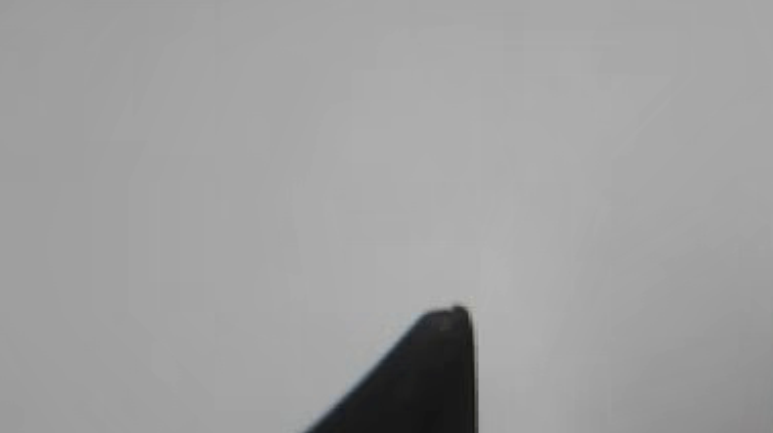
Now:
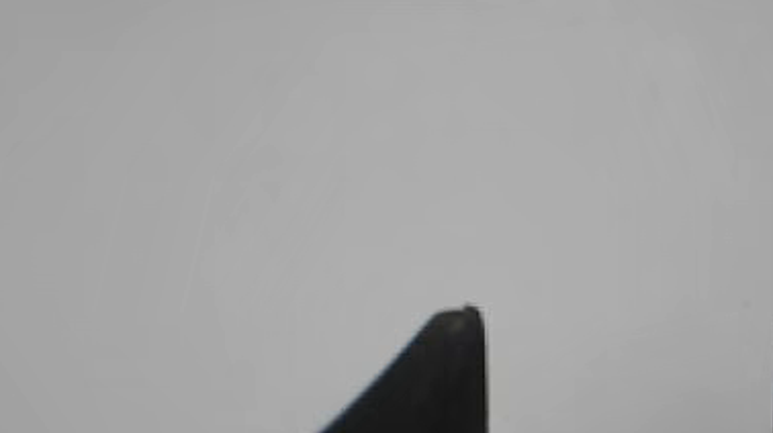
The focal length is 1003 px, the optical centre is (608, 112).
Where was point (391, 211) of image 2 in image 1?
[432, 231]
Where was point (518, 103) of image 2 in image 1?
[558, 106]
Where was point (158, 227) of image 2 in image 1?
[195, 253]
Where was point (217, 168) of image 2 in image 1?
[250, 186]
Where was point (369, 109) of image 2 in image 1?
[402, 116]
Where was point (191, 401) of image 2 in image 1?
out of view
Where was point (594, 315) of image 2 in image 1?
[645, 344]
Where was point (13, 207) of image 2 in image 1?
[46, 232]
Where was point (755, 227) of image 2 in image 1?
out of view
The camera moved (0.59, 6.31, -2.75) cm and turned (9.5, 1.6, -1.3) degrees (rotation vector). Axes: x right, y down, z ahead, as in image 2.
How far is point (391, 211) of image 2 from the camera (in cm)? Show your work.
In image 1: (432, 231)
Lens distortion: small
Without the rotation = (432, 231) rotated by (-9.5, -1.6, 1.3) degrees = (392, 401)
Parallax in y = 401 − 211 = 190 px
Pixels from centre = 401 − 112 = 289 px
Depth = (focal length × move down − pixels from centre × move ahead) ÷ parallax = (1003 × 6.31 − 289 × (-2.75)) ÷ 190 = (6328.93 − (-794.75)) ÷ 190 = 7123.68 ÷ 190 = 37.5 cm
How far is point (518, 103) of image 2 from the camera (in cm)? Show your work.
In image 1: (558, 106)
Lens distortion: small
Without the rotation = (558, 106) rotated by (-9.5, -1.6, 1.3) degrees = (527, 272)
Parallax in y = 272 − 103 = 169 px
Pixels from centre = 272 − 112 = 160 px
Depth = (focal length × move down − pixels from centre × move ahead) ÷ parallax = (1003 × 6.31 − 160 × (-2.75)) ÷ 169 = (6328.93 − (-440)) ÷ 169 = 6768.93 ÷ 169 = 40.1 cm
